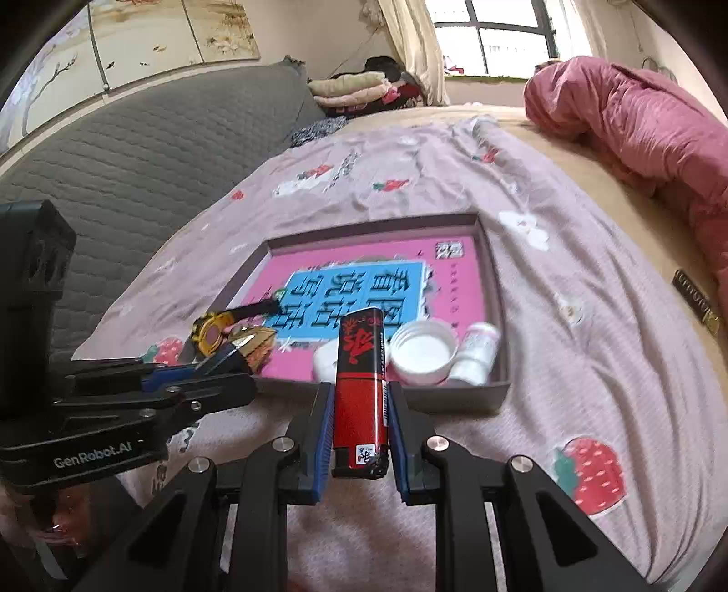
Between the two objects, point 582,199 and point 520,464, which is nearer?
point 520,464

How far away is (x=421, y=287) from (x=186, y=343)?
0.26 meters

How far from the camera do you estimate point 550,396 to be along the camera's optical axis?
15.8 cm

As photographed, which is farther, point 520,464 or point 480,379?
point 480,379

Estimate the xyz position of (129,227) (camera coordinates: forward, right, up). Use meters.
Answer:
(0.537, -0.633, 0.247)

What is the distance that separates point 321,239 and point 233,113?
1008mm

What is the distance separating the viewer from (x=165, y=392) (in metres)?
0.10

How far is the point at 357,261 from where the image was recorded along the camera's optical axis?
32.9 centimetres

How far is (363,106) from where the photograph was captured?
1.45 m

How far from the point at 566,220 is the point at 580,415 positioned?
260mm

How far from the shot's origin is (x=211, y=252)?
18.82 inches

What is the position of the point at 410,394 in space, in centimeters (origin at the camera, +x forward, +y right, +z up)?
(16.6, 3.0, -4.7)

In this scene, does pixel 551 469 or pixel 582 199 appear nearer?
pixel 551 469

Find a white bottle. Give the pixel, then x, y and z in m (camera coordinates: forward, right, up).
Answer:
(476, 351), at (0.170, 0.075, -0.021)

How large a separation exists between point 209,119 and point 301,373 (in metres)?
1.09

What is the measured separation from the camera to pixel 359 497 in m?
0.16

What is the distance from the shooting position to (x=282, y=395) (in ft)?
0.71

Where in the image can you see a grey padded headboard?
(136, 150)

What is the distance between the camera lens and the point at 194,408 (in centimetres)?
10.9
